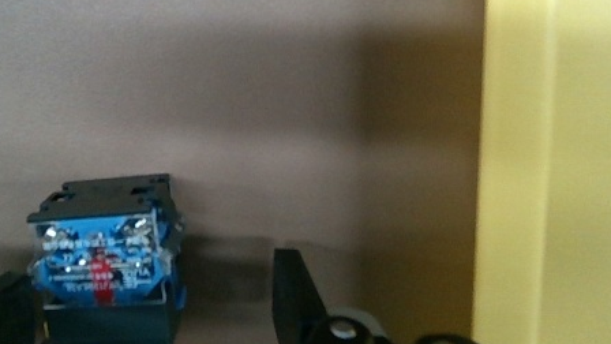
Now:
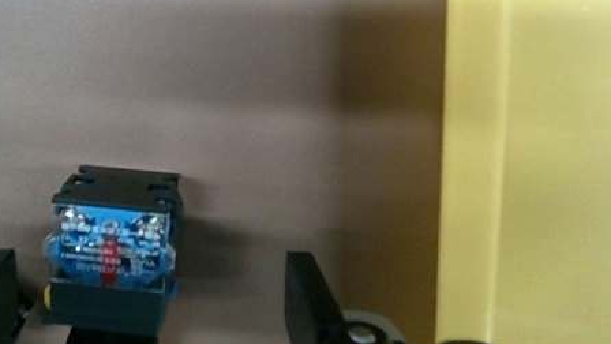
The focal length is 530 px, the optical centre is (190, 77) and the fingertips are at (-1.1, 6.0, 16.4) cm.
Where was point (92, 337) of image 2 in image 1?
out of view
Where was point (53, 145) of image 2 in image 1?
[53, 162]
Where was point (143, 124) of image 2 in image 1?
[150, 142]
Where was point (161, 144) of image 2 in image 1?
[169, 162]
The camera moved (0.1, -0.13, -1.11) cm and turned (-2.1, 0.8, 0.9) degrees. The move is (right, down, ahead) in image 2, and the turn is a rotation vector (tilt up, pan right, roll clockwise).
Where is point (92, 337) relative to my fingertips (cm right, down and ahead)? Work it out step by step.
Match in image 1: out of view, so can't triangulate
Depth ≈ 14.7 cm
Right of the camera = (x − centre x) × depth / focal length = (92 − 190) × 14.7 / 530 = -2.7 cm
Down from the camera = (y − centre y) × depth / focal length = (337 − 77) × 14.7 / 530 = 7.2 cm
Offset = (right, down, depth) − fingertips = (-2.7, 7.2, 14.7) − (-1.1, 6.0, 16.4) = (-1.6, 1.2, -1.7) cm
If I closed now, would that point be between the fingertips? maybe
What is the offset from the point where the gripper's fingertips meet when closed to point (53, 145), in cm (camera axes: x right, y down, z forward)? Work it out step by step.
Match in image 1: (53, 162)
Lens distortion: small
Corrected for the turn = (53, 162) rotated by (2.1, -0.8, -0.9) degrees = (47, 145)
Shift in x = 47 − 53 = -6 px, too small to triangulate
Depth ≈ 17.1 cm
Right of the camera = (x − centre x) × depth / focal length = (53 − 190) × 17.1 / 530 = -4.4 cm
Down from the camera = (y − centre y) × depth / focal length = (145 − 77) × 17.1 / 530 = 2.2 cm
Offset = (right, down, depth) − fingertips = (-4.4, 2.2, 17.1) − (-1.1, 6.0, 16.4) = (-3.3, -3.8, 0.7) cm
If I closed now, would that point be between the fingertips? no
